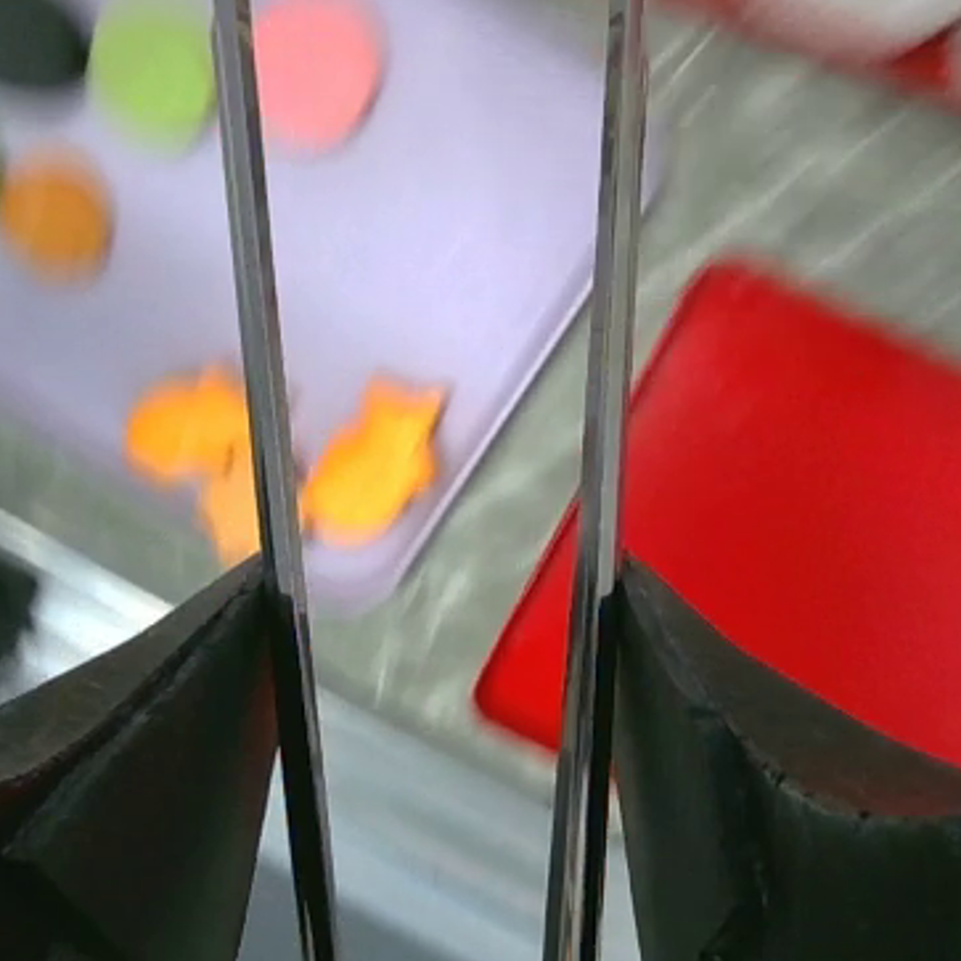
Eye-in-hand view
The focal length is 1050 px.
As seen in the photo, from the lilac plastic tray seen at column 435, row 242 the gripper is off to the right.
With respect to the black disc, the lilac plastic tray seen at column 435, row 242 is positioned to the right in the frame.
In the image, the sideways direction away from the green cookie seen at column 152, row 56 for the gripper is right.
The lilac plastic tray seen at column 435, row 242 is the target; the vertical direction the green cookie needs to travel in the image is down.
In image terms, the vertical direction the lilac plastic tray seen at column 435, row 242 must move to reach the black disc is up.
